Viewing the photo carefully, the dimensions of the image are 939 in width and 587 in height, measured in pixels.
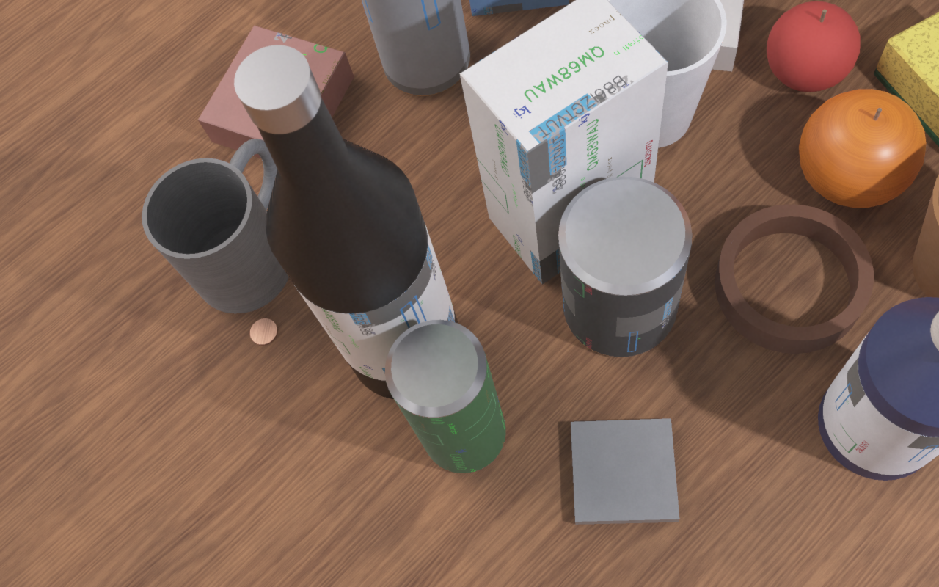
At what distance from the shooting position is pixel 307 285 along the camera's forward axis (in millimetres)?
481

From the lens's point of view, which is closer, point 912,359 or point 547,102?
point 912,359

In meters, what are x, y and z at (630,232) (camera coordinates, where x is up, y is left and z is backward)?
(0.034, -0.089, -0.550)

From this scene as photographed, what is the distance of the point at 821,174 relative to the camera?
62.4 centimetres

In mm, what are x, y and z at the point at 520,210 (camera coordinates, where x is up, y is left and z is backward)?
(50, -31, -593)

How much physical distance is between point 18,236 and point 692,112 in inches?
19.33

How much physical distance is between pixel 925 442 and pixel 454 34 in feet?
1.300

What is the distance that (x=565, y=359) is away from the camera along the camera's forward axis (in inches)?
25.23

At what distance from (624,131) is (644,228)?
0.183ft

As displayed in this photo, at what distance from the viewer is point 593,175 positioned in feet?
1.891

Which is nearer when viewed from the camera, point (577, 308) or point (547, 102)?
point (547, 102)

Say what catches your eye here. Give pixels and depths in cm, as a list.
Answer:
- mug [207, 219]: 68.4 cm
- bottle [340, 219]: 44.6 cm

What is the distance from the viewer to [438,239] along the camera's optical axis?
0.685m

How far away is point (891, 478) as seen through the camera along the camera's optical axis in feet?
1.913

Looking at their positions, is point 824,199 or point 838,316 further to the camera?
point 824,199

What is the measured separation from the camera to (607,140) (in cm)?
55.1

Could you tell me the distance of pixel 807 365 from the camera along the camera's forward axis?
0.621 meters

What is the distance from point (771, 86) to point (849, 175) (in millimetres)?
121
